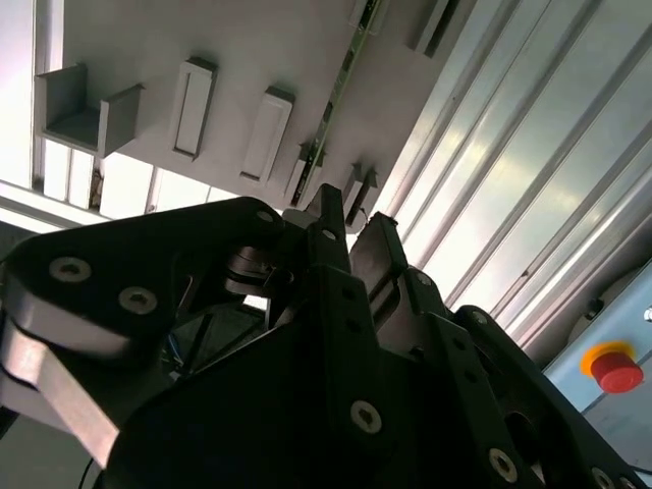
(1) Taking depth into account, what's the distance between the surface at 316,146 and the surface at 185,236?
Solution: 16.9 cm
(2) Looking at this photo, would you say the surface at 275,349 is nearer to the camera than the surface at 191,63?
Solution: Yes
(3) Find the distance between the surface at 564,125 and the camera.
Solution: 24.8 cm
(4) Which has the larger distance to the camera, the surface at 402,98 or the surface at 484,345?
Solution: The surface at 402,98
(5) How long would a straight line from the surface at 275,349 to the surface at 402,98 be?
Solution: 19.8 cm
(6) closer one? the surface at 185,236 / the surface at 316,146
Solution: The surface at 185,236
